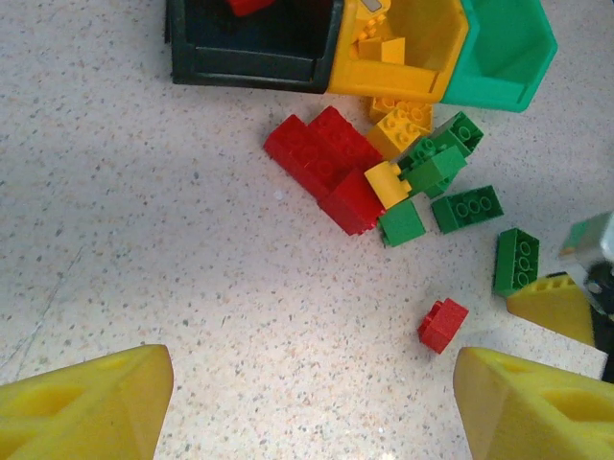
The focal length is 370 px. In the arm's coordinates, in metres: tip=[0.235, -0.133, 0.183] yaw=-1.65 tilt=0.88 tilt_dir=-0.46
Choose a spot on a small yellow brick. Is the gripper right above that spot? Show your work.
Small yellow brick: at (389, 187)
Going straight down, the gripper lands at: (207, 359)
Offset right in the picture ≈ 0.112 m
Offset up in the picture ≈ 0.120 m
Picture right, in the arm's axes = (cos(yaw), sin(yaw)) = (cos(-1.65), sin(-1.65)) = (-0.079, -0.997)
Picture up, in the arm's axes = (-sin(yaw), cos(yaw)) = (0.997, -0.079)
Move = offset right * picture right + offset up * picture up = 0.112 * (-0.079, -0.997) + 0.120 * (0.997, -0.079) = (0.111, -0.121) m
Goal = tip + move = (0.235, -0.133) + (0.111, -0.121) = (0.346, -0.254) m
Length of the move = sqrt(0.111^2 + (-0.121)^2) = 0.164 m
Lined up (within 0.02 m)? 0.164 >= 0.02, so no
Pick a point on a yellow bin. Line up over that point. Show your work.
Yellow bin: at (434, 26)
Going straight down, the gripper lands at: (207, 359)
Offset right in the picture ≈ 0.170 m
Offset up in the picture ≈ 0.290 m
Picture right, in the arm's axes = (cos(yaw), sin(yaw)) = (cos(-1.65), sin(-1.65)) = (-0.079, -0.997)
Picture up, in the arm's axes = (-sin(yaw), cos(yaw)) = (0.997, -0.079)
Move = offset right * picture right + offset up * picture up = 0.170 * (-0.079, -0.997) + 0.290 * (0.997, -0.079) = (0.276, -0.192) m
Goal = tip + move = (0.235, -0.133) + (0.276, -0.192) = (0.511, -0.325) m
Length of the move = sqrt(0.276^2 + (-0.192)^2) = 0.336 m
Lined up before the move (within 0.02 m)? 0.336 >= 0.02, so no
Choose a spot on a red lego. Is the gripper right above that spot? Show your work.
Red lego: at (444, 320)
Going straight down, the gripper lands at: (207, 359)
Offset right in the picture ≈ 0.171 m
Offset up in the picture ≈ 0.029 m
Picture right, in the arm's axes = (cos(yaw), sin(yaw)) = (cos(-1.65), sin(-1.65)) = (-0.079, -0.997)
Picture up, in the arm's axes = (-sin(yaw), cos(yaw)) = (0.997, -0.079)
Move = offset right * picture right + offset up * picture up = 0.171 * (-0.079, -0.997) + 0.029 * (0.997, -0.079) = (0.015, -0.173) m
Goal = tip + move = (0.235, -0.133) + (0.015, -0.173) = (0.250, -0.306) m
Length of the move = sqrt(0.015^2 + (-0.173)^2) = 0.174 m
Lined up (within 0.02 m)? 0.174 >= 0.02, so no
